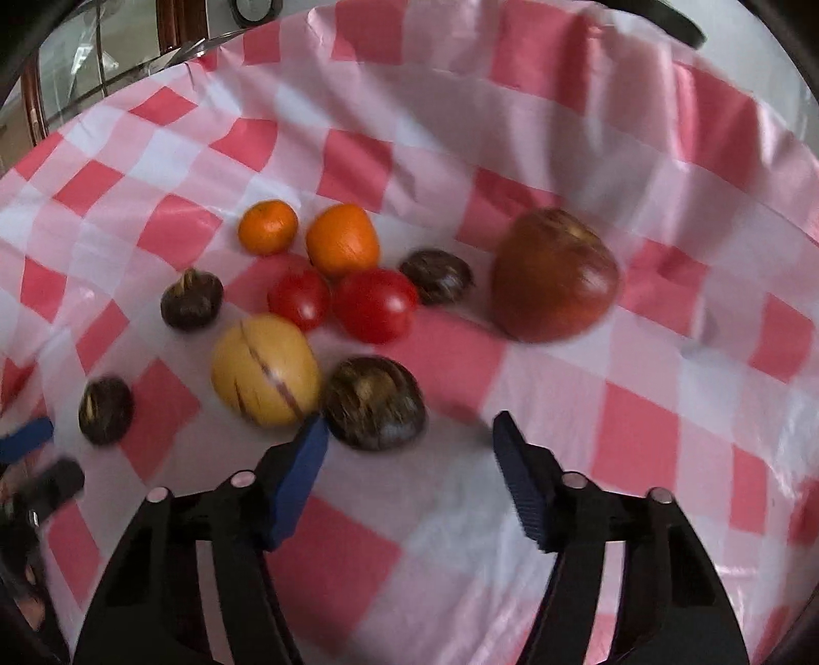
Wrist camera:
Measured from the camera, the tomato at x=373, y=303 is 13.2 cm away.
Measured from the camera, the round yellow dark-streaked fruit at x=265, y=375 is 9.8 cm away.
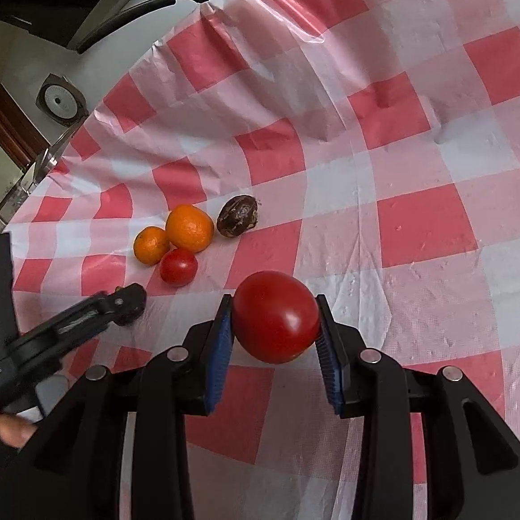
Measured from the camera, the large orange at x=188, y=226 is 22.4 cm away.
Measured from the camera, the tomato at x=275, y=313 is 9.4 cm away.
